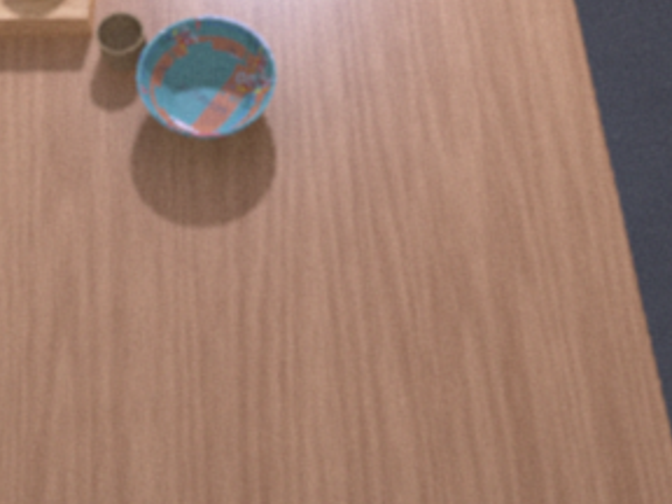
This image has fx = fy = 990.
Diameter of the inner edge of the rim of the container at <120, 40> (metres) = 0.032
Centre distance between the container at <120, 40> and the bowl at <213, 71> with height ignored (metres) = 0.074
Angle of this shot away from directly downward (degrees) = 21
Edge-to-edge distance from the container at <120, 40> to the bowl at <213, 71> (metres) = 0.012
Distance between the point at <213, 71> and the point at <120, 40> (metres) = 0.072
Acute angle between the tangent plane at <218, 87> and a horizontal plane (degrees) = 0
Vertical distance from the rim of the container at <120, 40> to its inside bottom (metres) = 0.019
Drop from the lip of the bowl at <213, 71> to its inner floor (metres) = 0.030
